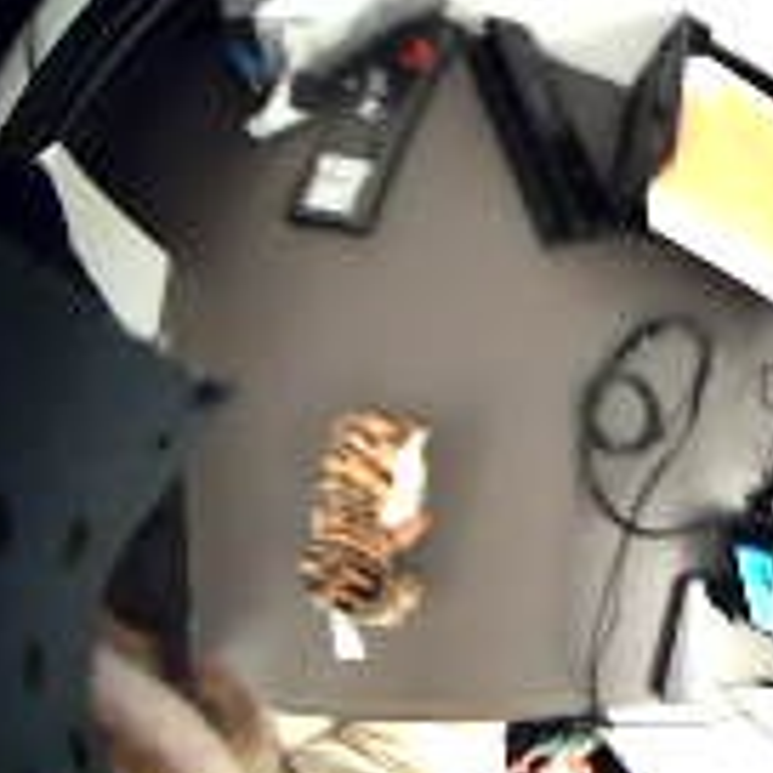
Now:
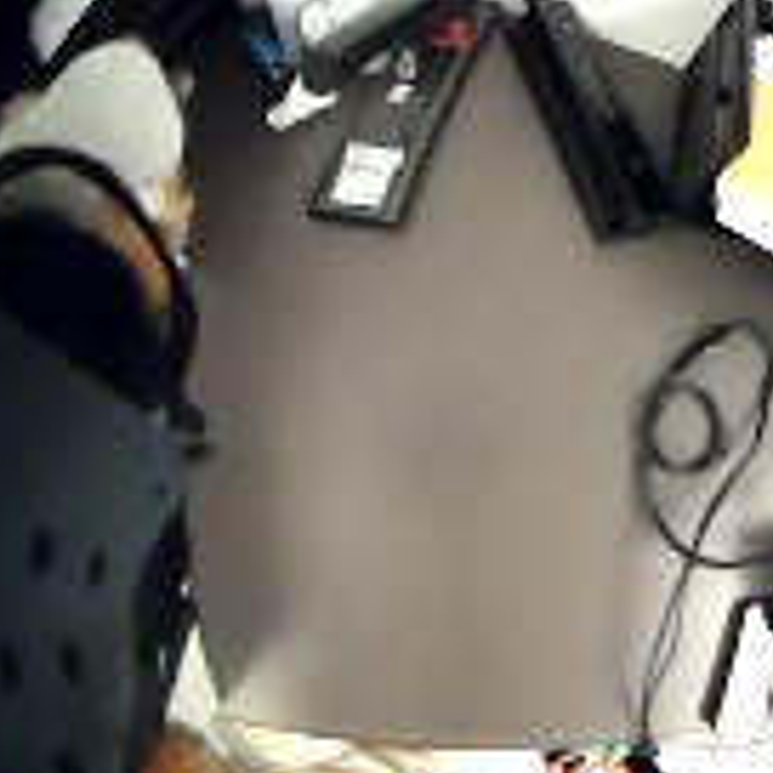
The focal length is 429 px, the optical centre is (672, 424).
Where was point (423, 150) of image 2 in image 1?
[388, 161]
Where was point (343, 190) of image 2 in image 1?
[317, 197]
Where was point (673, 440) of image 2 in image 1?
[613, 424]
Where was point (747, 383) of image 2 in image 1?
[681, 373]
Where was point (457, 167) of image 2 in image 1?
[419, 177]
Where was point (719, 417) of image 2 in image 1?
[655, 404]
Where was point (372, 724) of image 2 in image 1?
[335, 694]
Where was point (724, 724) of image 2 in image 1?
[671, 688]
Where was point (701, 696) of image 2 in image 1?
[648, 663]
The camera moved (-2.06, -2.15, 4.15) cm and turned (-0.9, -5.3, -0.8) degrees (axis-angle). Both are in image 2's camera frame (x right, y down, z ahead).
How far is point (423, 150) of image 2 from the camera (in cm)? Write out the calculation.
Same point in image 1: (388, 161)
Lens distortion: too large to triangulate
Depth ≈ 28.5 cm
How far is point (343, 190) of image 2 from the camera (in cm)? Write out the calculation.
Same point in image 1: (317, 197)
Lens distortion: too large to triangulate
Depth ≈ 25.7 cm
